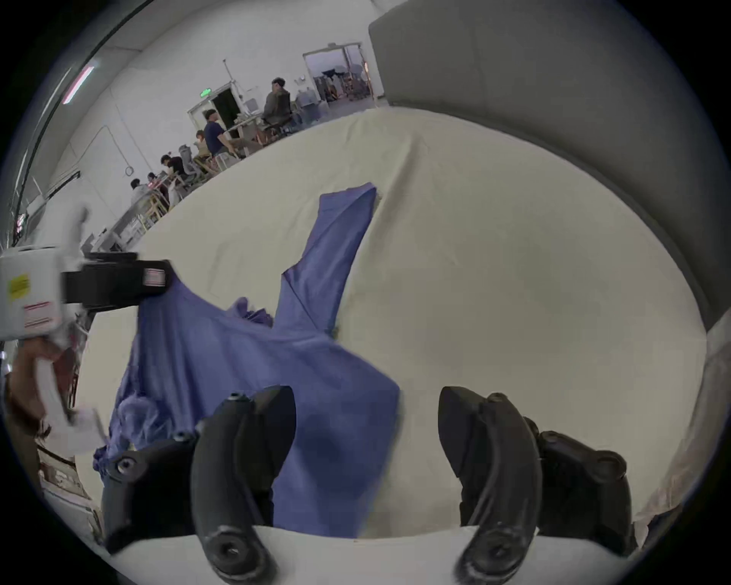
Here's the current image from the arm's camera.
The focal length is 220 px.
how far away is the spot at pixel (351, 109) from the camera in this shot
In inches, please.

162.6 in

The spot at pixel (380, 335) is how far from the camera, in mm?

165 mm

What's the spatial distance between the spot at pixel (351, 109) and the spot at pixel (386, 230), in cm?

596.2 cm

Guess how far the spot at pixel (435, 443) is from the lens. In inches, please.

4.4 in

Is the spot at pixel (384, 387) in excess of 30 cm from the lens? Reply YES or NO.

NO

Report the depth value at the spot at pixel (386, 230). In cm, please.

23.5 cm

